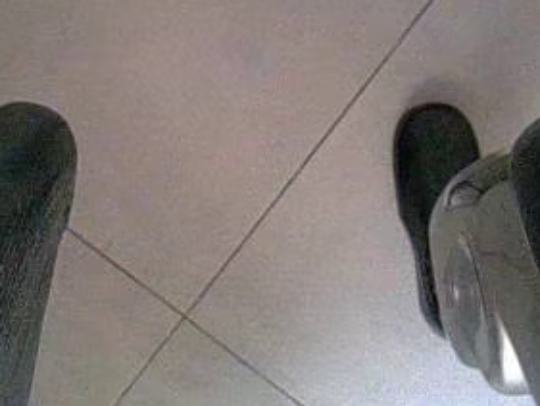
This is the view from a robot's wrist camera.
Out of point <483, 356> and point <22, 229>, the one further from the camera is point <483, 356>.
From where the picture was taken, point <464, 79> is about 61.1 cm away.
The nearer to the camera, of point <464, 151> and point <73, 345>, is point <464, 151>.
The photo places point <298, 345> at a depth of 67.2 cm.
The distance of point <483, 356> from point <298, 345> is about 34.4 cm.
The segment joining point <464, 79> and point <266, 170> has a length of 17.2 cm.
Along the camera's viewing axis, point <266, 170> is 63.9 cm out.
